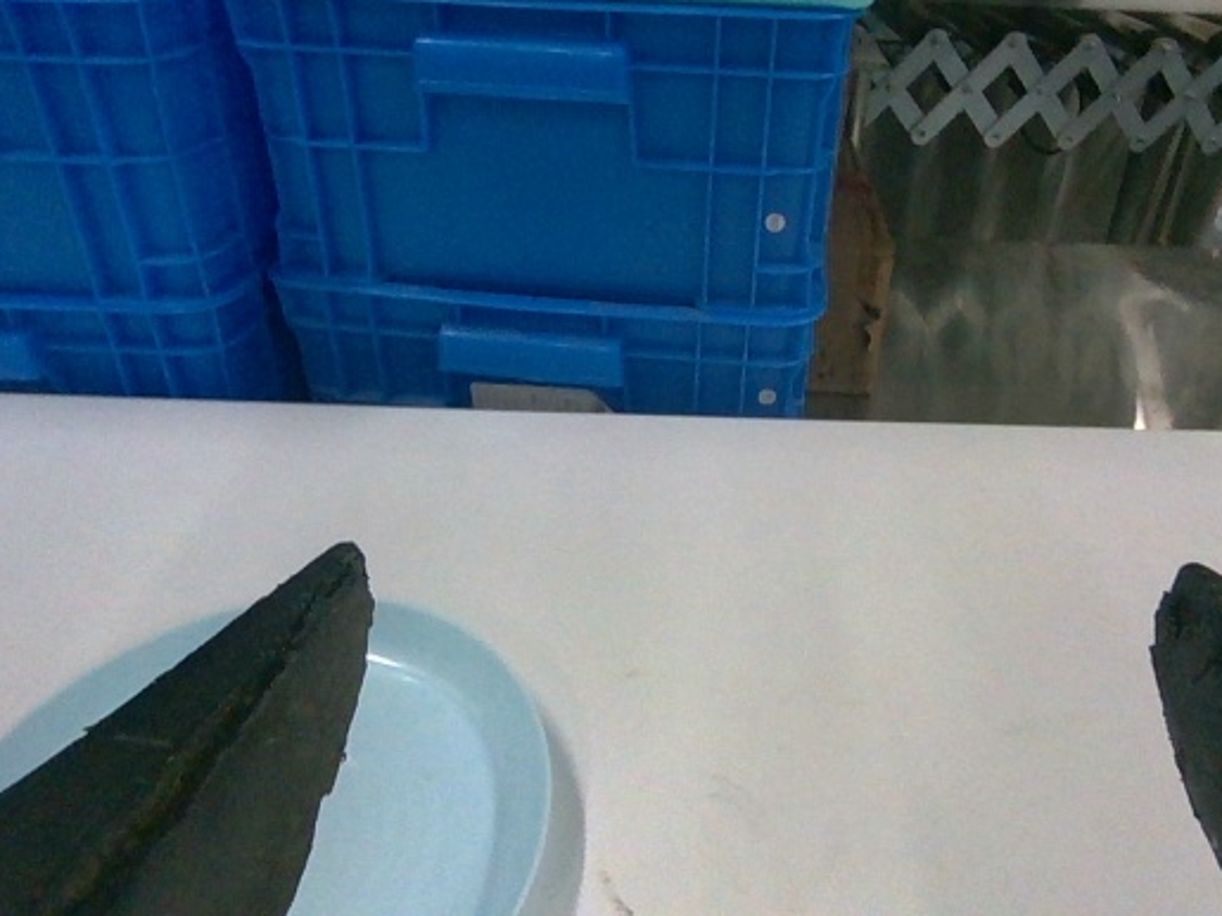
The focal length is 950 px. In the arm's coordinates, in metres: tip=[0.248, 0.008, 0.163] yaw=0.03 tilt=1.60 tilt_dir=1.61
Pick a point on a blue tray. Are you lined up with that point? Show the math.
Blue tray: pixel (437, 774)
Going straight down, the gripper lands: below the picture
Error right in the picture ≈ -0.089 m
Error up in the picture ≈ 0.135 m
Picture right, in the arm's axes = (cos(yaw), sin(yaw)) = (cos(0.03), sin(0.03)) = (1.000, 0.030)
Picture up, in the arm's axes = (-sin(yaw), cos(yaw)) = (-0.030, 1.000)
Move = error right · picture right + error up · picture up = -0.089 · (1.000, 0.030) + 0.135 · (-0.030, 1.000) = (-0.093, 0.132) m
Goal = tip + move = (0.248, 0.008) + (-0.093, 0.132) = (0.155, 0.140) m
Length of the move = √((-0.093)² + 0.132²) = 0.161 m
Lined up (within 0.02 m)? 0.161 ≥ 0.02, so no
